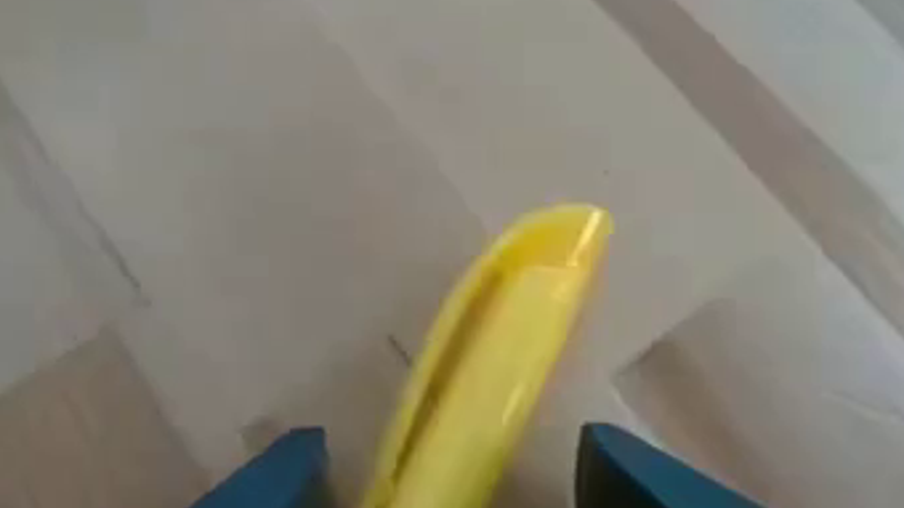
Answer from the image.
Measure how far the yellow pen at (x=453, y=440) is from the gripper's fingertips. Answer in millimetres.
3 mm

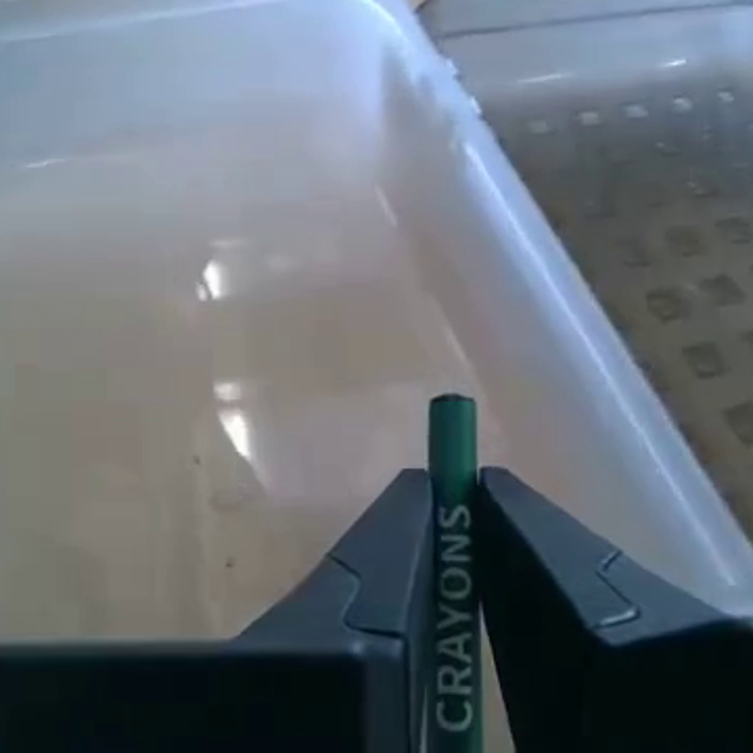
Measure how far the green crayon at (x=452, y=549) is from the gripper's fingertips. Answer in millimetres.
17 mm

